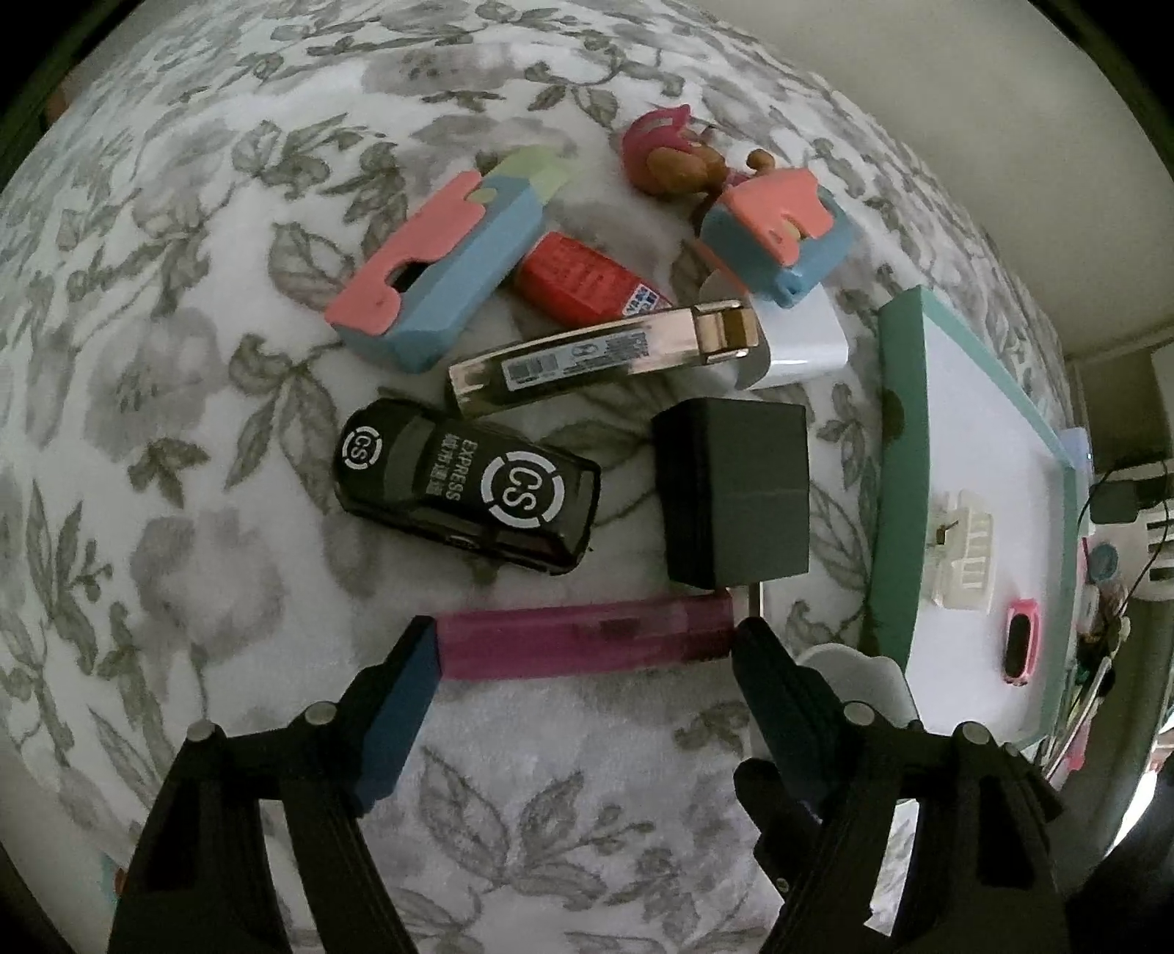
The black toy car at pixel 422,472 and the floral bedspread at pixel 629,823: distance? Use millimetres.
about 128 mm
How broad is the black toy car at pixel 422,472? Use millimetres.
about 30 mm
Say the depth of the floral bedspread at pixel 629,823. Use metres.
about 0.124 m
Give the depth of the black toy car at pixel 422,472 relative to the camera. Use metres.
about 0.097 m
